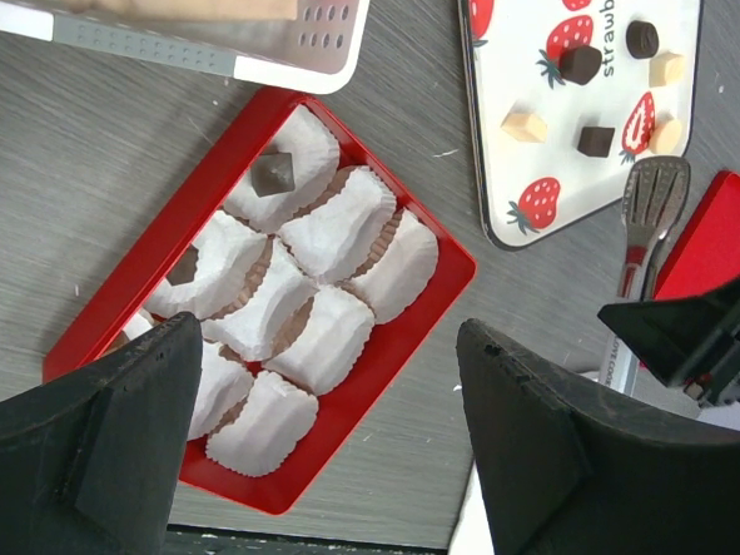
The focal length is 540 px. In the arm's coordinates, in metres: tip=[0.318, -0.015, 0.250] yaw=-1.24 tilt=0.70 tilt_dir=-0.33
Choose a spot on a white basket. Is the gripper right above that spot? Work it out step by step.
White basket: at (323, 34)
Where the gripper would land: (164, 178)
Error right in the picture ≈ 0.086 m
Error up in the picture ≈ 0.084 m
Picture right, in the arm's axes = (cos(yaw), sin(yaw)) = (cos(-1.24), sin(-1.24)) = (0.325, -0.946)
Picture up, in the arm's axes = (-sin(yaw), cos(yaw)) = (0.946, 0.325)
Move = error right * picture right + error up * picture up = 0.086 * (0.325, -0.946) + 0.084 * (0.946, 0.325) = (0.107, -0.054) m
New position = tip + move = (0.318, -0.015) + (0.107, -0.054) = (0.425, -0.069) m
Length of the move = sqrt(0.107^2 + (-0.054)^2) = 0.120 m
Lined up (within 0.02 m)? 0.120 >= 0.02, so no
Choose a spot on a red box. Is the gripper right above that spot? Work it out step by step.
Red box: at (268, 492)
Where the gripper would land: (164, 178)
Error right in the picture ≈ 0.048 m
Error up in the picture ≈ -0.247 m
Picture right, in the arm's axes = (cos(yaw), sin(yaw)) = (cos(-1.24), sin(-1.24)) = (0.325, -0.946)
Picture up, in the arm's axes = (-sin(yaw), cos(yaw)) = (0.946, 0.325)
Move = error right * picture right + error up * picture up = 0.048 * (0.325, -0.946) + (-0.247) * (0.946, 0.325) = (-0.218, -0.126) m
New position = tip + move = (0.318, -0.015) + (-0.218, -0.126) = (0.100, -0.141) m
Length of the move = sqrt((-0.218)^2 + (-0.126)^2) = 0.252 m
Lined up (within 0.02 m)? 0.252 >= 0.02, so no
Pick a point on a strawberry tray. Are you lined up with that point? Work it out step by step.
Strawberry tray: at (581, 23)
Where the gripper would land: (164, 178)
Error right in the picture ≈ 0.349 m
Error up in the picture ≈ 0.102 m
Picture right, in the arm's axes = (cos(yaw), sin(yaw)) = (cos(-1.24), sin(-1.24)) = (0.325, -0.946)
Picture up, in the arm's axes = (-sin(yaw), cos(yaw)) = (0.946, 0.325)
Move = error right * picture right + error up * picture up = 0.349 * (0.325, -0.946) + 0.102 * (0.946, 0.325) = (0.210, -0.297) m
New position = tip + move = (0.318, -0.015) + (0.210, -0.297) = (0.528, -0.312) m
Length of the move = sqrt(0.210^2 + (-0.297)^2) = 0.364 m
Lined up (within 0.02 m)? 0.364 >= 0.02, so no
